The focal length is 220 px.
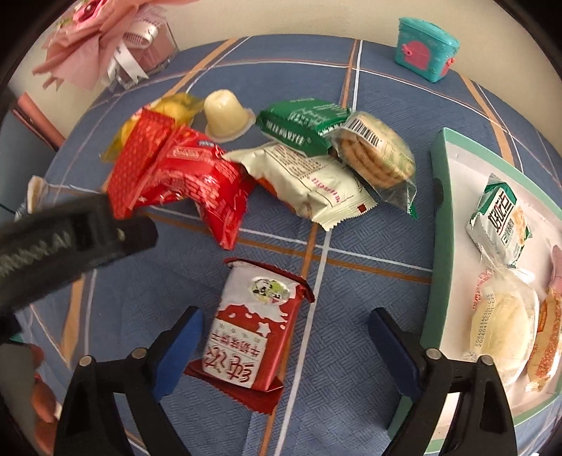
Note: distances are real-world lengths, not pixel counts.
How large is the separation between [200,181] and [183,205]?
2.09 inches

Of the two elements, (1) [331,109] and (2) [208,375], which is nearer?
(2) [208,375]

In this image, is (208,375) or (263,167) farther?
(263,167)

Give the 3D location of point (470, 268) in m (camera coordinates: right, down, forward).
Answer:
(0.135, 0.016, 0.114)

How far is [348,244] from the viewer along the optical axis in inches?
5.16

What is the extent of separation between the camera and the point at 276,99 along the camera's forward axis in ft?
0.571

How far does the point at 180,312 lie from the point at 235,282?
0.186 ft

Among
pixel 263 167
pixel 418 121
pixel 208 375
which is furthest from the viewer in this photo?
pixel 418 121

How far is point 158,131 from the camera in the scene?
0.129m

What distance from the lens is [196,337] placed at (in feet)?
0.312

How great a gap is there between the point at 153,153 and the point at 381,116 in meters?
0.196

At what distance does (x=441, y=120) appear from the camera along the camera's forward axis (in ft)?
0.493

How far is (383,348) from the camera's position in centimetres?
8.8

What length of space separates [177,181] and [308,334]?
0.115m

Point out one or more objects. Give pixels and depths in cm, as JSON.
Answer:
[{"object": "red-and-white snack packet", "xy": [253, 333], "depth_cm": 9.9}, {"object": "blue tablecloth", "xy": [351, 298], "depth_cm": 12.2}, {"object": "green-rimmed tray", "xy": [437, 225], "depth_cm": 12.1}]

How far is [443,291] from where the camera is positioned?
9.7 centimetres

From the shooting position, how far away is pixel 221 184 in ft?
0.384

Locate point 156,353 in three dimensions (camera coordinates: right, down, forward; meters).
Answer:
(-0.050, 0.041, 0.066)
